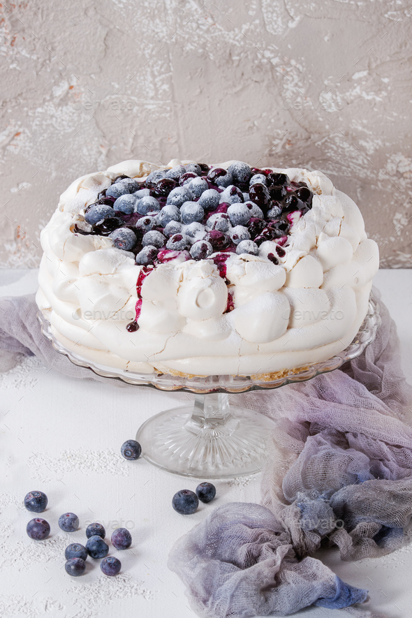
Query: Say the depth of the pavlova cake @ x=204, y=269. Answer in cm.
Result: 61
Query: Can you tell me which is farther away, the glass cake stand @ x=211, y=412 or the point at x=42, y=112?
Result: point at x=42, y=112
Query: Of the point at x=245, y=107 and the point at x=269, y=197, which one is farther from the camera?
Result: point at x=245, y=107
Query: I need the actual distance from the glass cake stand @ x=211, y=412 to the pavlova cake @ x=204, y=269, not the on-screen one. Answer in cm.
Result: 16
Query: Work out how far the point at x=269, y=197 is from the point at x=245, y=107. Answer in cm.
Result: 26
